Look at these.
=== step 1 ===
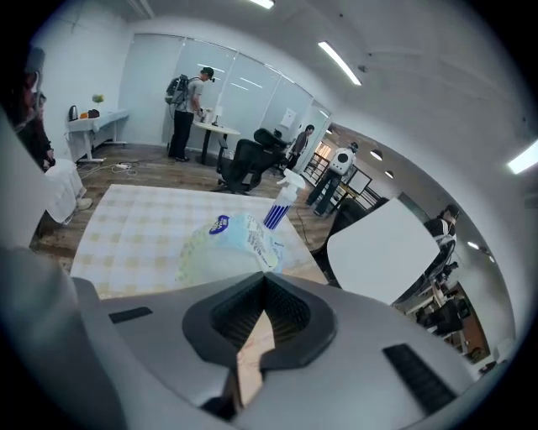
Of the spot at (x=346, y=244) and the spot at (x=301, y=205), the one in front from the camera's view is the spot at (x=346, y=244).
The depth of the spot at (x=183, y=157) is 2.08 m.
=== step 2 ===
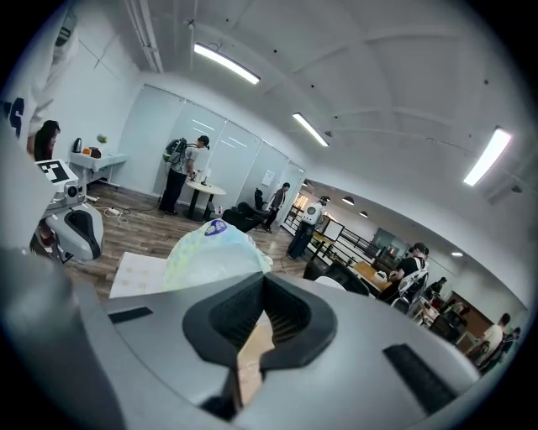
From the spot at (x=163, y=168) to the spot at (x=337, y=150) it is 5.00 m.
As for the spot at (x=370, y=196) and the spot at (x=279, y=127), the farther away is the spot at (x=279, y=127).
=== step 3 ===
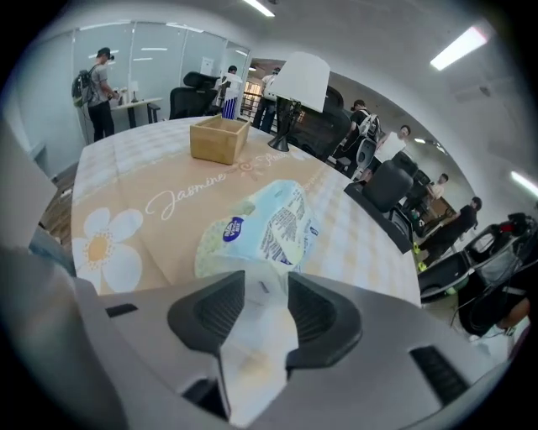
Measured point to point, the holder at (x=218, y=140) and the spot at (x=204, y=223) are 0.20 m apart.
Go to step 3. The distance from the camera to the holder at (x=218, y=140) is 0.26 m.
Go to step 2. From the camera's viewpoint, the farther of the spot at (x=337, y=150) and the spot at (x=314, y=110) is the spot at (x=337, y=150).
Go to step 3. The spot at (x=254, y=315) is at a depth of 0.13 m.
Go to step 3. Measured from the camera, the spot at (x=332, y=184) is 0.42 m away.
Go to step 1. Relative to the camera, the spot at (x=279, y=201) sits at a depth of 0.45 m.
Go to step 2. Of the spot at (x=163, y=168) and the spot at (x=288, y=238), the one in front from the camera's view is the spot at (x=163, y=168).
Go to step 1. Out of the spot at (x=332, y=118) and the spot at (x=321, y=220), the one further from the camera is the spot at (x=332, y=118).
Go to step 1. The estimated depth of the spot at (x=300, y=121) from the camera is 3.05 m.
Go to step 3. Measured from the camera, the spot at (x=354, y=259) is 0.22 m away.
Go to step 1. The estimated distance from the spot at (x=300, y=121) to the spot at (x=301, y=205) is 2.45 m.
